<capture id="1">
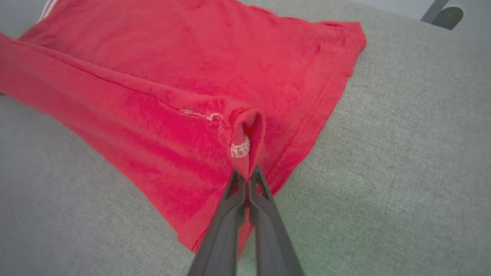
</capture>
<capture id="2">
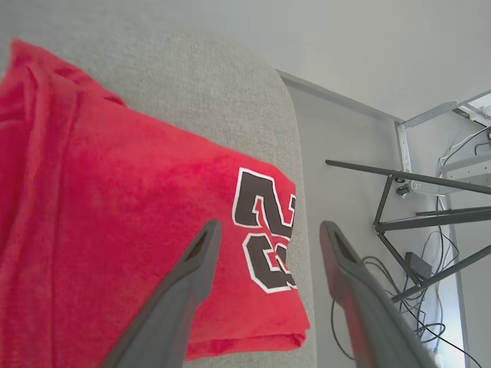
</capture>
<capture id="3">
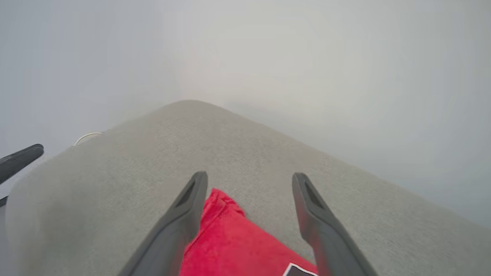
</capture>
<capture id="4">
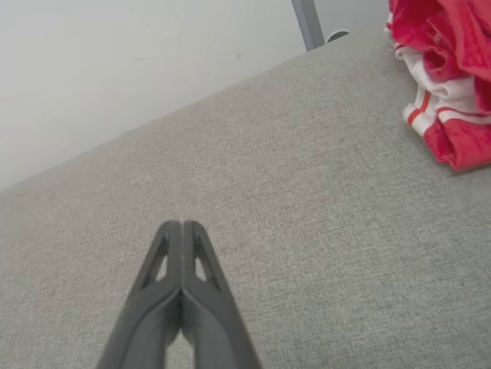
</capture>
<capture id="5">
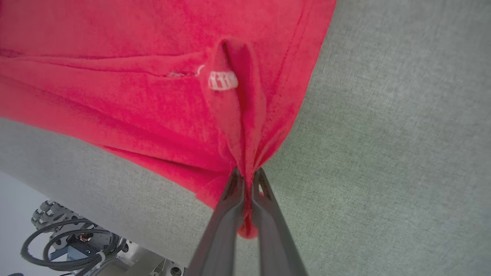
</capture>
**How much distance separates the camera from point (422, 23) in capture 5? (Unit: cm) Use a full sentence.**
Relative to the camera, point (422, 23) in capture 5 sits at a depth of 11.3 centimeters.

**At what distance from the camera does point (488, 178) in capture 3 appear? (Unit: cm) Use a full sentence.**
Measured from the camera, point (488, 178) in capture 3 is 39.7 centimeters away.

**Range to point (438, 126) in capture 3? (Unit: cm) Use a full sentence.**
The distance between the lens and point (438, 126) in capture 3 is 42.1 centimeters.

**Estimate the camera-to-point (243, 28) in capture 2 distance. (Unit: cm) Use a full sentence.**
The camera sees point (243, 28) in capture 2 at a depth of 58.7 centimeters.

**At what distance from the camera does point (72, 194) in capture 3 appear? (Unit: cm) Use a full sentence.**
The estimated depth of point (72, 194) in capture 3 from the camera is 39.2 centimeters.

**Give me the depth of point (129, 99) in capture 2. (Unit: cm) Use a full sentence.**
From the lens, point (129, 99) in capture 2 is about 20.0 centimeters away.

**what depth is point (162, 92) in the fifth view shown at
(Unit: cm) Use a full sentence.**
The camera sees point (162, 92) in the fifth view shown at a depth of 14.0 centimeters.

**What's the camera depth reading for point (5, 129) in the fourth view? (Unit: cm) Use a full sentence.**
Point (5, 129) in the fourth view has a depth from the camera of 54.9 centimeters.

